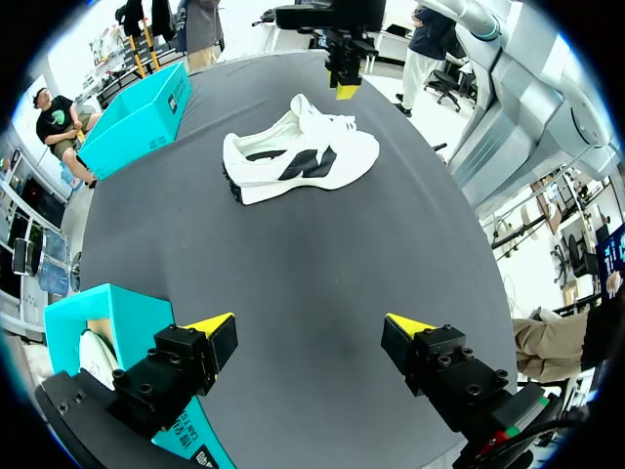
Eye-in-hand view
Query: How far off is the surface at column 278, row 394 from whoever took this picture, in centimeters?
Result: 23.5cm
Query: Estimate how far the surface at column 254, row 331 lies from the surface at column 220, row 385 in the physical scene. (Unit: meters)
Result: 0.109m
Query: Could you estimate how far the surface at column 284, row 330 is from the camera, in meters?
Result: 0.273m
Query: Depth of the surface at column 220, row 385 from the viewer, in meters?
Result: 0.230m
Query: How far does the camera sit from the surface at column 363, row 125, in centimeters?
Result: 45.6cm
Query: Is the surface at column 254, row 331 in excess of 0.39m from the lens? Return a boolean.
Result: false
